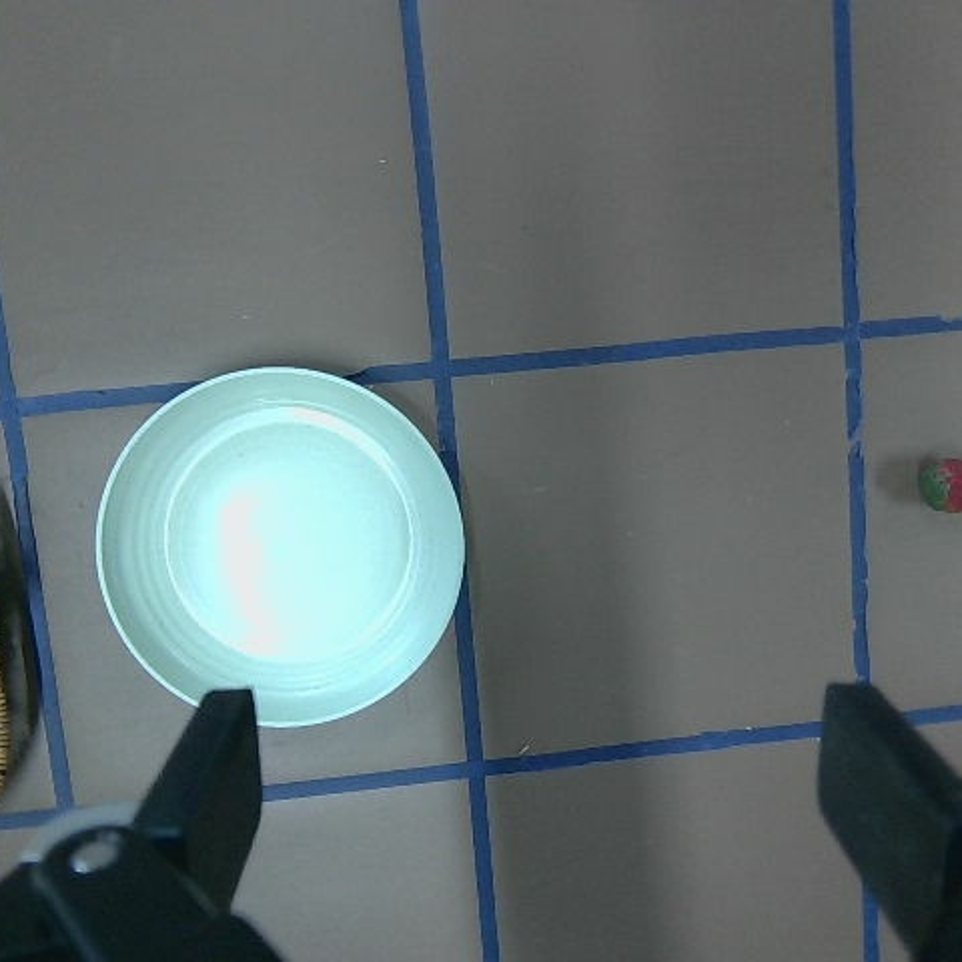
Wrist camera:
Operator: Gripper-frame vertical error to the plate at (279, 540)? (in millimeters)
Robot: 71mm down.
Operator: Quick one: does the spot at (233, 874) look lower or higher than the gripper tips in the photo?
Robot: Lower.
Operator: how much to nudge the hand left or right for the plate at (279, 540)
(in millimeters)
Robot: 126mm to the left.
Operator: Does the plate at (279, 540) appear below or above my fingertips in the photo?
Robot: Above.
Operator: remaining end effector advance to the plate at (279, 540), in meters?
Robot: 0.354m.
